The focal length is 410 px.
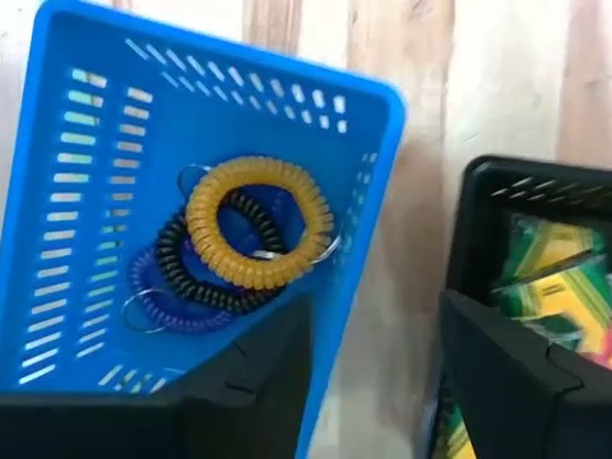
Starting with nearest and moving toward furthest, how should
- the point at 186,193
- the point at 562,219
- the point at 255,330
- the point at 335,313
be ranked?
the point at 255,330 → the point at 335,313 → the point at 562,219 → the point at 186,193

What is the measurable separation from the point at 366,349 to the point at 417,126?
0.101 metres

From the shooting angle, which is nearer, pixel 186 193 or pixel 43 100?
pixel 43 100

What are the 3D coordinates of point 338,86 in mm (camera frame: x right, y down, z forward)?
(9, -41, 117)

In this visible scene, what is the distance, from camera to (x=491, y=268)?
150mm

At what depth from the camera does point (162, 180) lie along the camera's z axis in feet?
0.610

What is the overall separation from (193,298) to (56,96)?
0.296 ft

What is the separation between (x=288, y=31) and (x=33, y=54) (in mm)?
90

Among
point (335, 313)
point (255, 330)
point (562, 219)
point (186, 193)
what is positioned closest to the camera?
point (255, 330)

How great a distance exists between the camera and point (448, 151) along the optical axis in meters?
0.168

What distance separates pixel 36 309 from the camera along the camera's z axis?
15.3 centimetres

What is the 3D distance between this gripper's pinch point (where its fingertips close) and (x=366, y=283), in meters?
0.075

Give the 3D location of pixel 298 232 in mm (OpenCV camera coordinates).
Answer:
(-3, 1, 173)

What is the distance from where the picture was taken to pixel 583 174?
112mm

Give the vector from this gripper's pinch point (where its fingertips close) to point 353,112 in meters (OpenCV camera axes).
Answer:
(-0.004, -0.059, 0.028)

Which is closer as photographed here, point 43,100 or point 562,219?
point 43,100

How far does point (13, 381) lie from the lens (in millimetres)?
152

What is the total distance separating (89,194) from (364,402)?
0.146 meters

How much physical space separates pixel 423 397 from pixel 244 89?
152mm

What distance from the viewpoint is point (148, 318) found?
19.6cm

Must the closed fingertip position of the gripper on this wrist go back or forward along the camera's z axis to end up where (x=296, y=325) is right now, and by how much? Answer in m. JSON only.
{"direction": "back", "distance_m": 0.026}

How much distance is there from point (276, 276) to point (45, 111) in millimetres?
91

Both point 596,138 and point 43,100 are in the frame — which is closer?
point 43,100

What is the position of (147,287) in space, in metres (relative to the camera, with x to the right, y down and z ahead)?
(-0.071, 0.026, 0.192)

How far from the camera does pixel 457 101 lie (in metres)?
0.164

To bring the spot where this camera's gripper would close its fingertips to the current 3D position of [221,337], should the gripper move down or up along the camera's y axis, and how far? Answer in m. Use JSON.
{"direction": "down", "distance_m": 0.030}

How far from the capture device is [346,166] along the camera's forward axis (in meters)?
0.172
